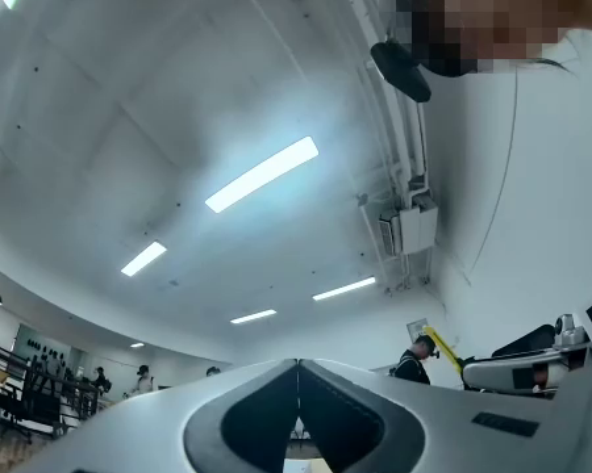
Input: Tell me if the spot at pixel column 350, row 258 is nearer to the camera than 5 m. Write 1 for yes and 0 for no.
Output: 1
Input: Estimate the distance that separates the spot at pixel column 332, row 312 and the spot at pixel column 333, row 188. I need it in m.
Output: around 3.33 m
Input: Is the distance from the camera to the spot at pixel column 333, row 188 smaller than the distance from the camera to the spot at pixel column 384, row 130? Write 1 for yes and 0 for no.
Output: 0
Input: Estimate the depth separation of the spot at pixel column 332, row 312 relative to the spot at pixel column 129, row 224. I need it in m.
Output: around 1.87 m
